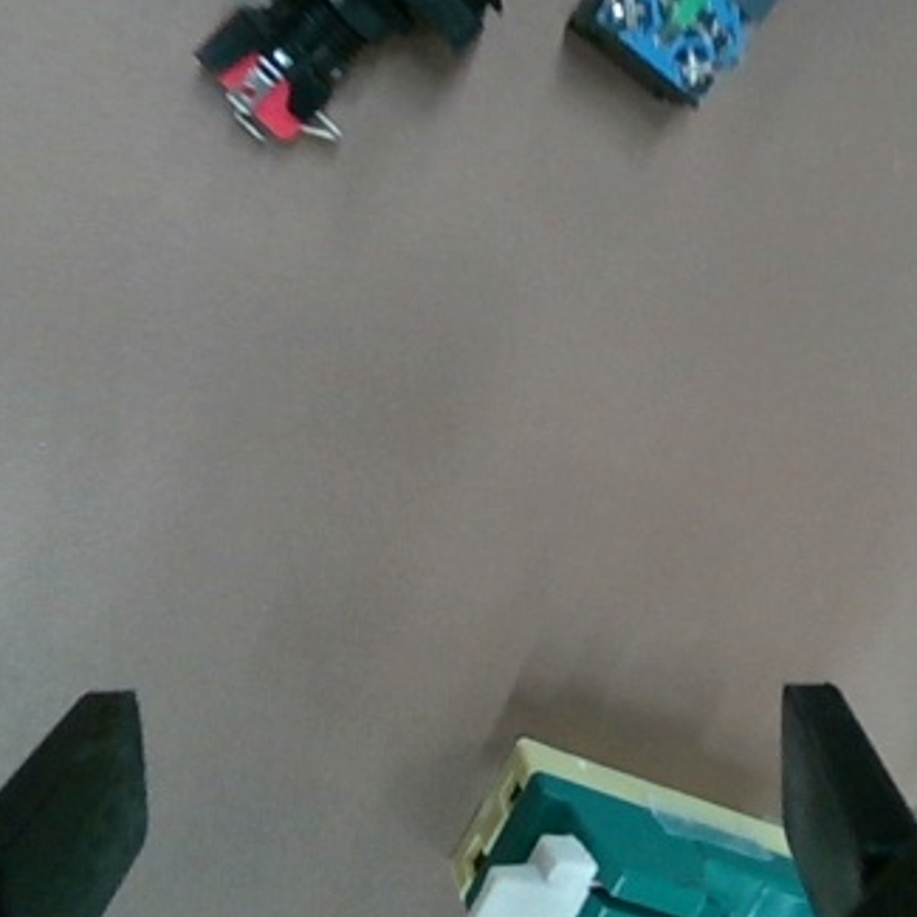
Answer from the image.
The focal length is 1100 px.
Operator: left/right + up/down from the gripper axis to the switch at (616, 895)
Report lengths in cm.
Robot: Right: 3.2 cm / down: 10.0 cm.
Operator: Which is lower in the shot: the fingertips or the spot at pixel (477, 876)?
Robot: The spot at pixel (477, 876).
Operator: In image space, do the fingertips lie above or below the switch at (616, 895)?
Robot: Above.
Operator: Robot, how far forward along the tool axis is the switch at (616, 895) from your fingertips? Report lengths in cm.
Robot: About 9.8 cm.
